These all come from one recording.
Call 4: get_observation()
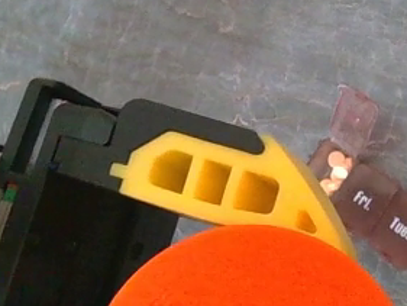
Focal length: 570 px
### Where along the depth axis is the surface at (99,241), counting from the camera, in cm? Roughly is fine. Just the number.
18

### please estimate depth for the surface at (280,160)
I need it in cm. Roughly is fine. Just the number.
14

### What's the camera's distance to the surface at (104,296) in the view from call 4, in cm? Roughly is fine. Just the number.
19

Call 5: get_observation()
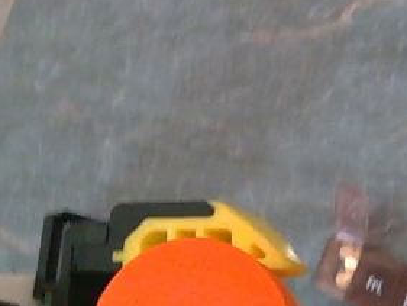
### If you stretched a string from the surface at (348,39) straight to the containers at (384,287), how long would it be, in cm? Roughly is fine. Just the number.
19

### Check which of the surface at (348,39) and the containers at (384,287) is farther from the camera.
surface at (348,39)

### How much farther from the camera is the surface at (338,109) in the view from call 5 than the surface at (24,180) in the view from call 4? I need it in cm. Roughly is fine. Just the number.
26

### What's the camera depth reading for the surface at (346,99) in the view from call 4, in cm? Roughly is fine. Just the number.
31

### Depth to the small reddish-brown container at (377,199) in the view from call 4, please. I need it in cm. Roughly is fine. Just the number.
32

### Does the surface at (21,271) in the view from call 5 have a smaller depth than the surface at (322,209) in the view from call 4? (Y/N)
N.

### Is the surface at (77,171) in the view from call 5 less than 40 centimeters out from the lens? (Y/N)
N.

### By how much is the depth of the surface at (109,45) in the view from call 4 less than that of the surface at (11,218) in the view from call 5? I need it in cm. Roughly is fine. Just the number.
16

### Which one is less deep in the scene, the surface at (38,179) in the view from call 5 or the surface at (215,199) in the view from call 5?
surface at (215,199) in the view from call 5

